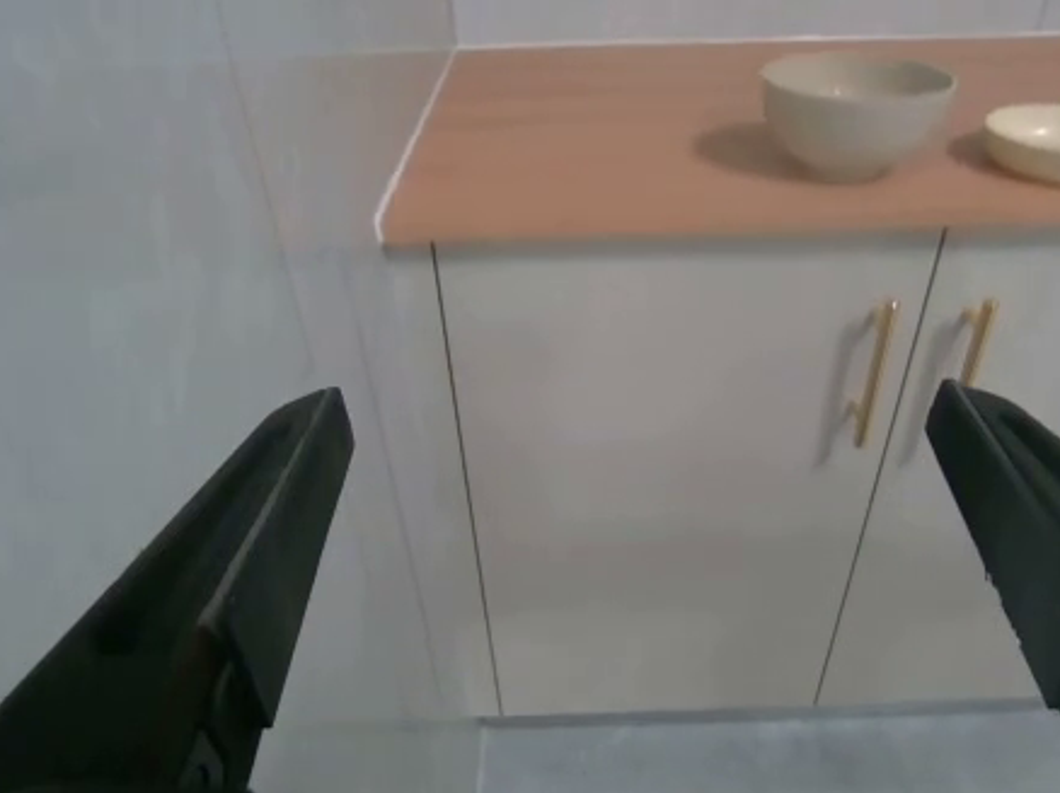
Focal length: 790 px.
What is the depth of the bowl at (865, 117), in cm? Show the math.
Real span ≈ 12.5 cm
Edge pixels: (764, 107), (940, 126)
Span in pixels = √((940 - 764)² + (126 - 107)²) = 177 px
Depth = focal length × real span / span in pixels = 790 × 12.5 / 177 = 55.8 cm
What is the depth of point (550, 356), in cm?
63.5
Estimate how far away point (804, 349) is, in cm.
65.3
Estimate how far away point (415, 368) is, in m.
0.63
